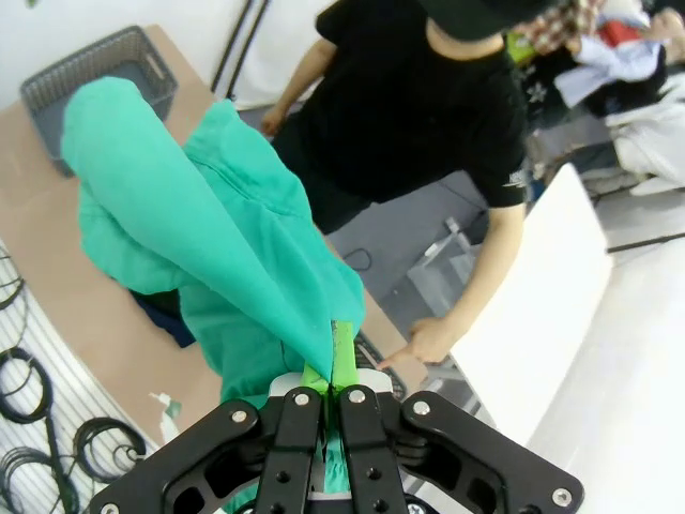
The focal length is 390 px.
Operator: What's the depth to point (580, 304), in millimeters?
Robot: 1436
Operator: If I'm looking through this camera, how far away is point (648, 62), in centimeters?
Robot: 135.9
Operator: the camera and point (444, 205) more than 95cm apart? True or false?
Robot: true
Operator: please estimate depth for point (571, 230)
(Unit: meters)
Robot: 1.484
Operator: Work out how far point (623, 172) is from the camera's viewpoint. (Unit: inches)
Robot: 96.2
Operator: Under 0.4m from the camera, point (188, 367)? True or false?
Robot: false
